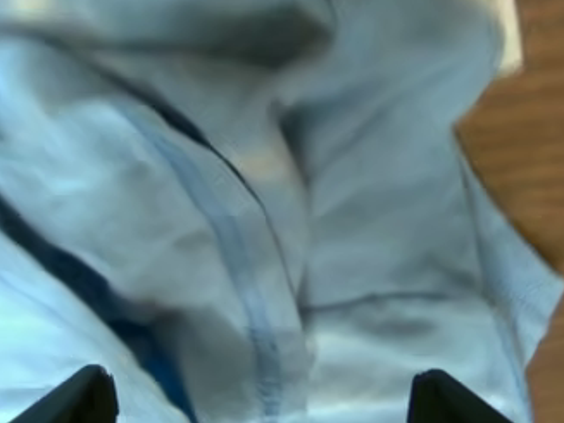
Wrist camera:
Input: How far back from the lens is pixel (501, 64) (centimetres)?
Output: 14.6
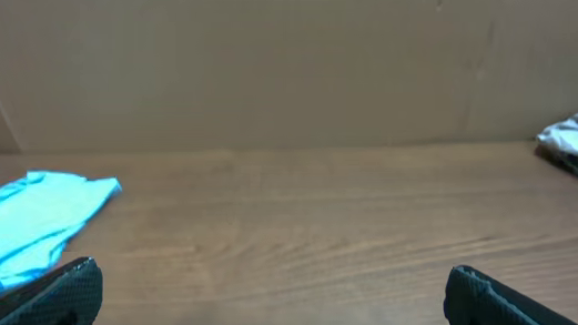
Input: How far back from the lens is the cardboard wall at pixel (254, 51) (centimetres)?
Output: 55.5
